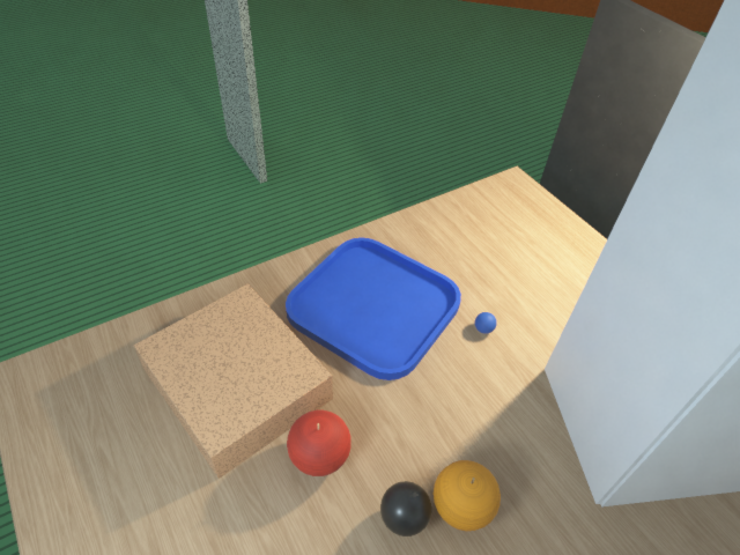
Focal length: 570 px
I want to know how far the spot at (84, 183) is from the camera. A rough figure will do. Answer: 2340 millimetres
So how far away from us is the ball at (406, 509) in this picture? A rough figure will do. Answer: 605 millimetres
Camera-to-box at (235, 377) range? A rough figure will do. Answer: 699 millimetres
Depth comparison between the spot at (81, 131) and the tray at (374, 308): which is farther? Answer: the spot at (81, 131)
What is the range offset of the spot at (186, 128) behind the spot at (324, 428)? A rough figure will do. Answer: 1980 millimetres
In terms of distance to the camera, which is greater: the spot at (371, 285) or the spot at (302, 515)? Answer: the spot at (371, 285)
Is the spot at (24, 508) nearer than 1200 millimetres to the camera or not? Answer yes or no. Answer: yes
